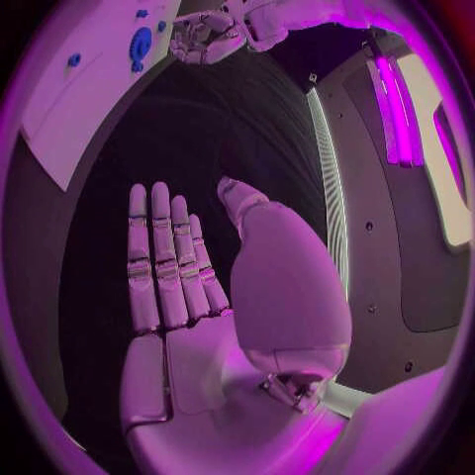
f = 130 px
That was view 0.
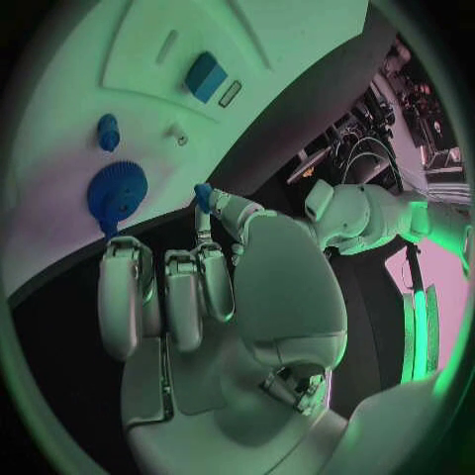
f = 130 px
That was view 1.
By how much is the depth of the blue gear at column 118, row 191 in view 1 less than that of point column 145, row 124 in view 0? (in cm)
45.0cm
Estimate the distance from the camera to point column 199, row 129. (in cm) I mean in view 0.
69.6cm
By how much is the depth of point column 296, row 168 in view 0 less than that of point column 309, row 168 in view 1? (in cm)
33.4cm
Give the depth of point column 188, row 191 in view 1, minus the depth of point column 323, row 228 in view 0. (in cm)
-110.2cm
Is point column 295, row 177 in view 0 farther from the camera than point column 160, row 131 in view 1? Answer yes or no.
yes
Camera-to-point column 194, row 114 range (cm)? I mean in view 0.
68.8cm
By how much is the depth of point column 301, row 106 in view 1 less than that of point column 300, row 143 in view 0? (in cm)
110.8cm
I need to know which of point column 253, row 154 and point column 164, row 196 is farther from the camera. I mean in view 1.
point column 253, row 154
